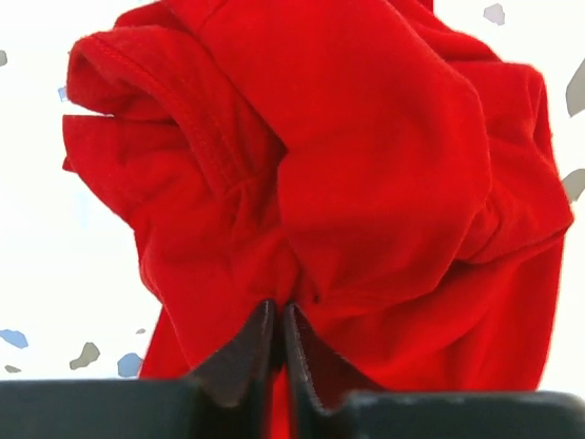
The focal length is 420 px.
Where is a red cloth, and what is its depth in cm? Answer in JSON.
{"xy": [342, 157], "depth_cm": 12.0}
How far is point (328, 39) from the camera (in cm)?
11.7
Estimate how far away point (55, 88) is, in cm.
16.8
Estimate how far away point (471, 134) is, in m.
0.117
